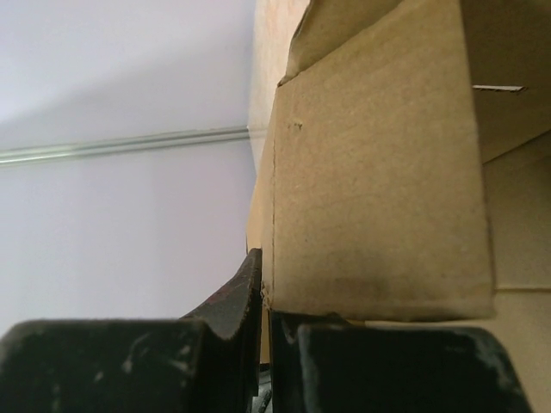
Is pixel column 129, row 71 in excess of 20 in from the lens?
yes
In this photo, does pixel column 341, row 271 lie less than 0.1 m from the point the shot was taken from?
yes
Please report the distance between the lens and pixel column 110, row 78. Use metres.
Around 0.678 m.
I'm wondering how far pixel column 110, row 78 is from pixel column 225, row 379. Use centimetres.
Just about 76.9 cm.
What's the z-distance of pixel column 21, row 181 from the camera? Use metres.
Pixel column 21, row 181 sits about 0.843 m away.
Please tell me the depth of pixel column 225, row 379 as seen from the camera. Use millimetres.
It's about 44 mm away.
